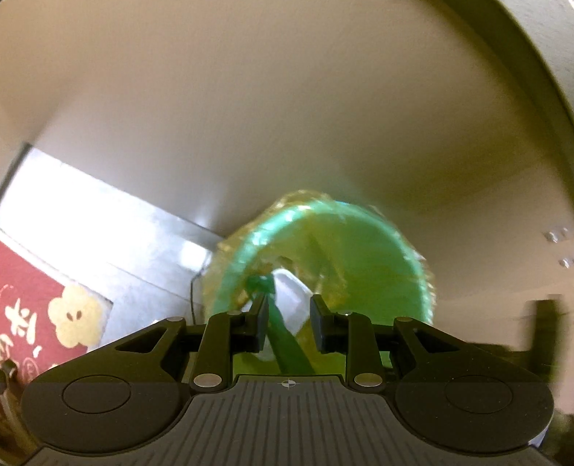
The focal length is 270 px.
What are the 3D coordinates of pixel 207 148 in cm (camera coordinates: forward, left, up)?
(32.2, 10.1, 10.7)

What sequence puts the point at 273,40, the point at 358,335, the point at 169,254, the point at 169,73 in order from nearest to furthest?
1. the point at 358,335
2. the point at 273,40
3. the point at 169,73
4. the point at 169,254

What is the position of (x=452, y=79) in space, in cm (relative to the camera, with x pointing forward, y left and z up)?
(15.4, -12.5, 11.7)

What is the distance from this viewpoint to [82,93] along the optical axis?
25.0cm

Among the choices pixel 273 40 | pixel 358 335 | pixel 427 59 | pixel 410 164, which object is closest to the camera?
pixel 358 335

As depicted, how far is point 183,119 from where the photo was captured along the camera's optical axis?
0.280 metres

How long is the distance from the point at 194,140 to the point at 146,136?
3.10 inches

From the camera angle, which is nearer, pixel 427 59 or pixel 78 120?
pixel 427 59

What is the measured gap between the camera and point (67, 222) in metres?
0.571

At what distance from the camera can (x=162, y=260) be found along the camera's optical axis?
693 mm

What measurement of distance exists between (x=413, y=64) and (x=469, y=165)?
123 millimetres

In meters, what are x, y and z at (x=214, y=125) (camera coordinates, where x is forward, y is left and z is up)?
(0.280, 0.081, 0.120)

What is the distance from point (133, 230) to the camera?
666 millimetres

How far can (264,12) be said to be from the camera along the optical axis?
0.489ft

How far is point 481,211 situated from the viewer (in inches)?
10.73

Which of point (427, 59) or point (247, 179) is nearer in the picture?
point (427, 59)

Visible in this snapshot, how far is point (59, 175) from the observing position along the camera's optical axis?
519 millimetres

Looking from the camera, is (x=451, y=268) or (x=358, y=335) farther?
(x=451, y=268)

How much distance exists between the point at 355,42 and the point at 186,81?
16.5 centimetres

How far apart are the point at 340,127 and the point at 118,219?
657 millimetres

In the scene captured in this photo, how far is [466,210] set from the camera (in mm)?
283

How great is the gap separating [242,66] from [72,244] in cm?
72.0

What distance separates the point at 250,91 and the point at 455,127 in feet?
0.618
